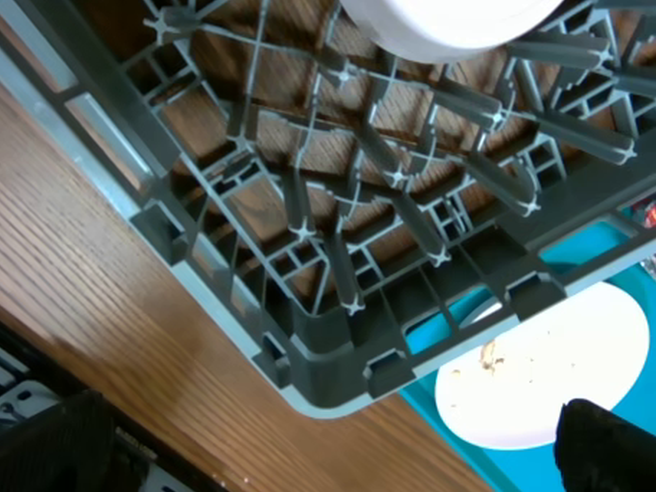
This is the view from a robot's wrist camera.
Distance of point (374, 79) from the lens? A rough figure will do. 27 centimeters
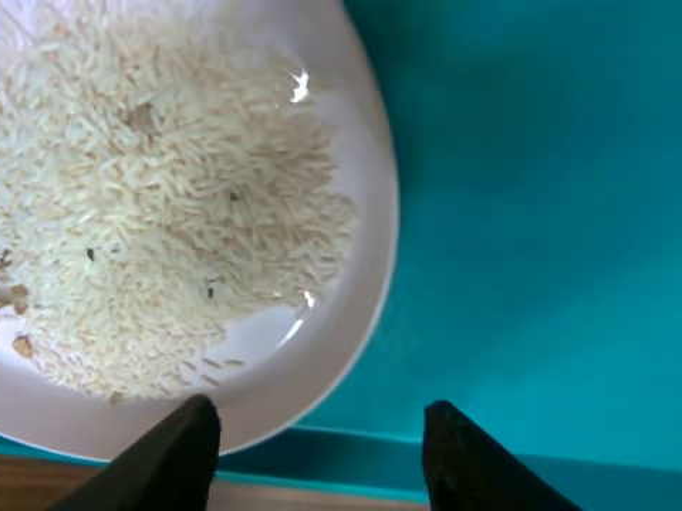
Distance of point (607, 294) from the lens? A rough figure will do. 14 centimeters
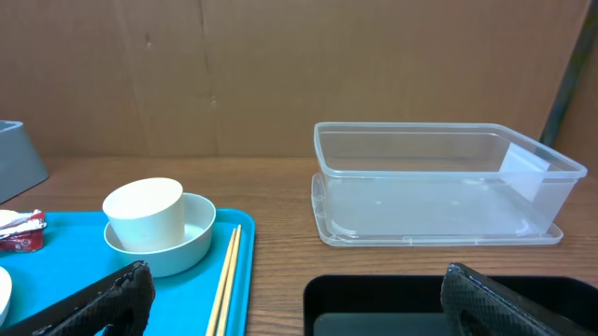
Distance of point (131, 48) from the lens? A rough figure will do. 54 centimeters
